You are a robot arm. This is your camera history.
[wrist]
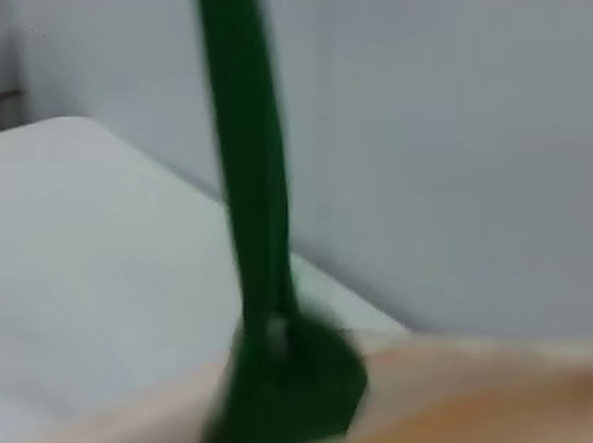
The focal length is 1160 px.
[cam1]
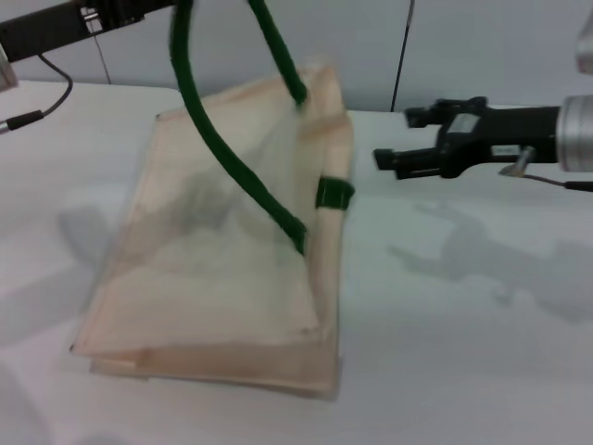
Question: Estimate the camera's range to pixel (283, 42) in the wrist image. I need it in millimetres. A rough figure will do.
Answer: 586

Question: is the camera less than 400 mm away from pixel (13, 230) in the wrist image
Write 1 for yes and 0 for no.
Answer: 0

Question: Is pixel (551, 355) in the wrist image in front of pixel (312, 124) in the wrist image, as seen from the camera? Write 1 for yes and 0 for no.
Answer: 1

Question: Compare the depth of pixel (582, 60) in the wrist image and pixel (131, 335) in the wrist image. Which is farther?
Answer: pixel (131, 335) in the wrist image

